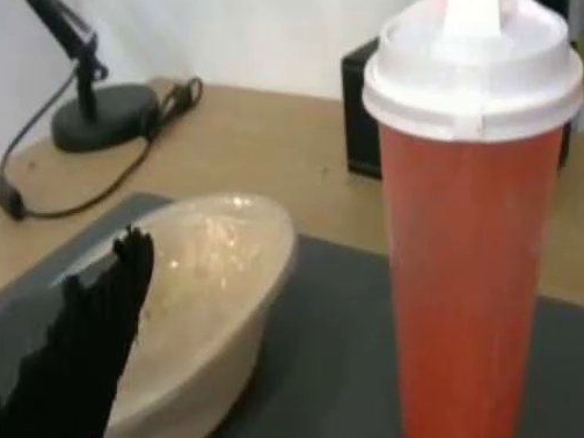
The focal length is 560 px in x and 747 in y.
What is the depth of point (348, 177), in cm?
61.3
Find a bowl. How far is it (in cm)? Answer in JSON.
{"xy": [225, 247], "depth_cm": 42.6}
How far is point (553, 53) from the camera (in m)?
0.201
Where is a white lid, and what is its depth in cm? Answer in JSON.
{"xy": [476, 65], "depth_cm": 19.8}
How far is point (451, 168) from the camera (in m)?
0.205
